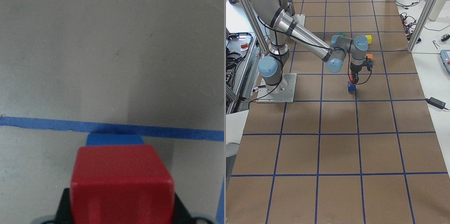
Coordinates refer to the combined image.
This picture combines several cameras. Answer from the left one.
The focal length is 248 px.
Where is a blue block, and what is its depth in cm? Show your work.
Pixel: (114, 140)
Edges: (86, 139), (142, 139)
Apparent span = 142 − 86 = 56 px
Physical span ≈ 4.8 cm
Depth = focal length × physical span ÷ apparent span = 248 × 4.8 ÷ 56 = 21.3 cm
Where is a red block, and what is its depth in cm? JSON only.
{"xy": [122, 186], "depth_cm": 12.2}
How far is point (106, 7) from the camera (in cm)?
20.2
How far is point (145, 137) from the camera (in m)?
0.23
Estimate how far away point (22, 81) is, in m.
0.21
